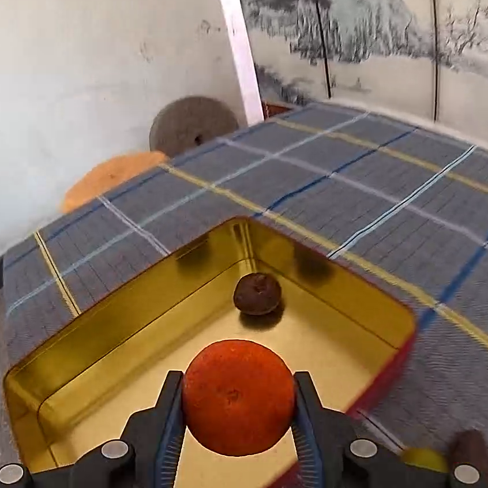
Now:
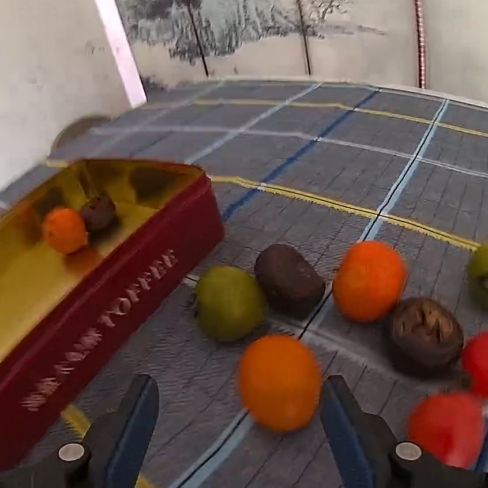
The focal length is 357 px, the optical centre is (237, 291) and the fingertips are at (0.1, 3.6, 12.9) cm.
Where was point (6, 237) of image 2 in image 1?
[140, 293]
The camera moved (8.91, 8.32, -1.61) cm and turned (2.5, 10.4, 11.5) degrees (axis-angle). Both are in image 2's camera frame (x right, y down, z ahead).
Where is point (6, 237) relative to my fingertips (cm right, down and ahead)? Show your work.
Match in image 1: (140, 293)
Lens distortion: too large to triangulate
Estimated depth: about 26.8 cm
Right of the camera: about -20.7 cm
Down from the camera: about -4.8 cm
From the fingertips = (right, down, depth) - fingertips = (-20.7, -4.8, 26.8) - (0.1, 3.6, 12.9) = (-20.8, -8.4, 13.9) cm
Is that point where the fingertips would close? no
